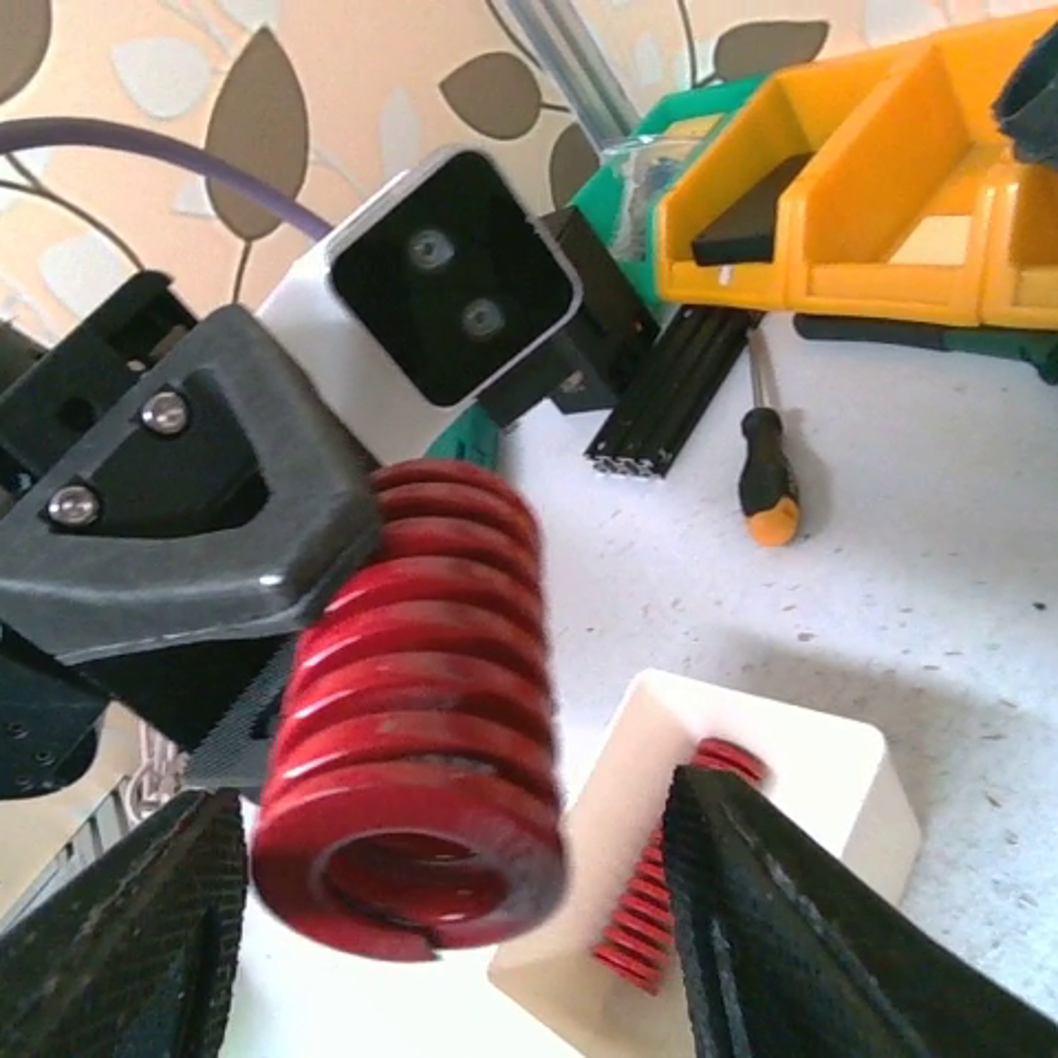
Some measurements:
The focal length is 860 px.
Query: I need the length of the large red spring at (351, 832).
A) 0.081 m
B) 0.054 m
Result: B
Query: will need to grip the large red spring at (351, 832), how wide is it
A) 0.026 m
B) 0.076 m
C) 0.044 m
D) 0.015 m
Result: A
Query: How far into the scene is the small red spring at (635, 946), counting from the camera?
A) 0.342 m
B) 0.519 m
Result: A
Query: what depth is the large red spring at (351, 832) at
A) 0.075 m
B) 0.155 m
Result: A
